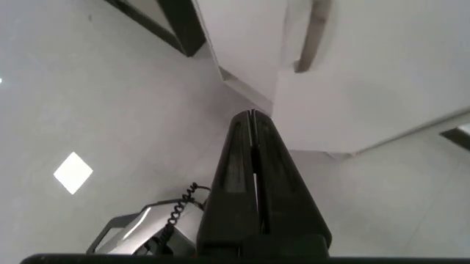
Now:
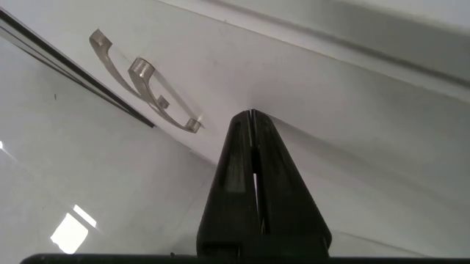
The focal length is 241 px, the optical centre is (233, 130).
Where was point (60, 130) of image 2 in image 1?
[95, 52]
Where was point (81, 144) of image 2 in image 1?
[116, 67]
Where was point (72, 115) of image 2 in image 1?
[107, 39]
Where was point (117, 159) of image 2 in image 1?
[151, 84]
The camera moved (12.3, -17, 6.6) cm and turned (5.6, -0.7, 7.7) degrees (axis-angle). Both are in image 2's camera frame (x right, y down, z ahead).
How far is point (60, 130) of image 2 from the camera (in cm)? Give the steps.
In image 1: (95, 52)
Lens distortion: small
With the camera's turn undone = (95, 52) rotated by (-5.6, 0.7, -7.7) degrees = (95, 96)
Disparity in x = 95 - 60 = 35 px
Pixels from centre = 95 - 233 = -138 px
Depth = (focal length * move right - pixels from centre * move ahead) / disparity = (241 * 12.3 - (-138) * 6.6) / 35 = (2964.3 - (-910.8)) / 35 = 3875.1 / 35 = 110.7 cm
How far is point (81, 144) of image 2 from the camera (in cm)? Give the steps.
In image 1: (116, 67)
Lens distortion: small
With the camera's turn undone = (116, 67) rotated by (-5.6, 0.7, -7.7) degrees = (116, 107)
Disparity in y = 107 - 144 = -37 px
Pixels from centre = 107 - 130 = -23 px
Depth = (focal length * move down - pixels from centre * move ahead) / disparity = (241 * (-17) - (-23) * 6.6) / (-37) = (-4097 - (-151.8)) / (-37) = -3945.2 / (-37) = 106.6 cm
